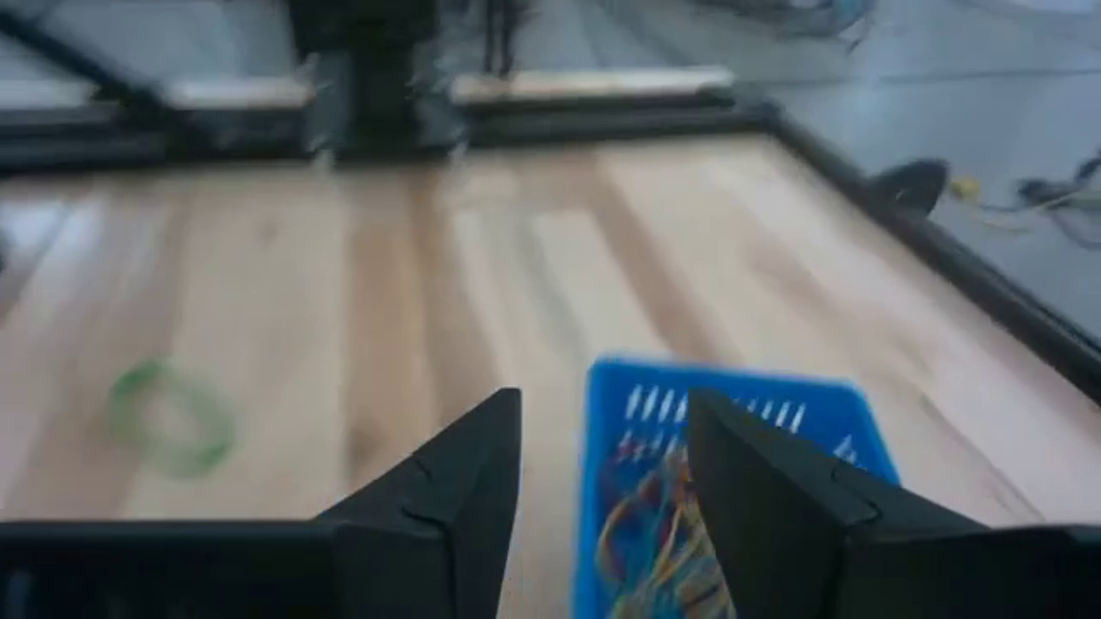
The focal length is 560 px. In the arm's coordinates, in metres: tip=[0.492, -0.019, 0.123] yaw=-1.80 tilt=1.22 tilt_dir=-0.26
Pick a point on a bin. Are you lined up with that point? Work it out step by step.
Bin: pixel (663, 514)
Where the gripper would land if it went straight down: (562, 593)
Gap right in the image ≈ 0.046 m
Gap up in the image ≈ 0.050 m
Image right, in the arm's axes = (cos(yaw), sin(yaw)) = (cos(-1.80), sin(-1.80)) = (-0.227, -0.974)
Image up, in the arm's axes = (-sin(yaw), cos(yaw)) = (0.974, -0.227)
Move = gap right · image right + gap up · image up = 0.046 · (-0.227, -0.974) + 0.050 · (0.974, -0.227) = (0.038, -0.056) m
Goal = tip + move = (0.492, -0.019) + (0.038, -0.056) = (0.530, -0.075) m
Length of the move = √(0.038² + (-0.056)²) = 0.068 m
Lined up (within 0.02 m)? 0.068 ≥ 0.02, so no
